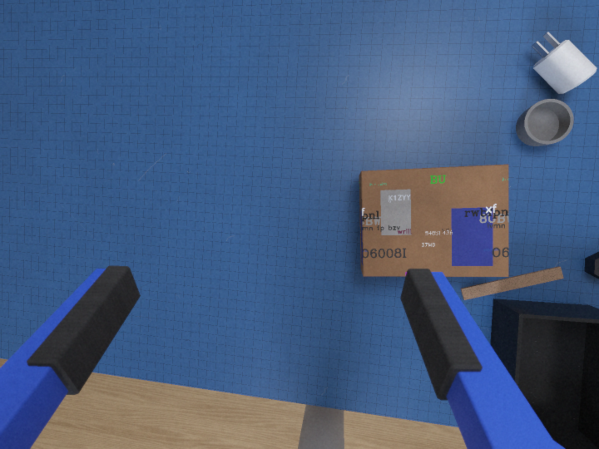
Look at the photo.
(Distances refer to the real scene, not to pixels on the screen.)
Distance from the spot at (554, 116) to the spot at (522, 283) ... 0.184 m
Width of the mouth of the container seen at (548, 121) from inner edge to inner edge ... 0.040 m
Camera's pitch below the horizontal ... 82 degrees
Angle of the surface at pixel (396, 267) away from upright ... 90 degrees
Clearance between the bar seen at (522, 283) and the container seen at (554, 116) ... 0.134 m
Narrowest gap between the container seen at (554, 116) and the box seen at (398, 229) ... 0.044 m
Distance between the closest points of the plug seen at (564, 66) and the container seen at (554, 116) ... 0.012 m
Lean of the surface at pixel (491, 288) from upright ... 90 degrees
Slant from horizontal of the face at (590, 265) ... 89 degrees
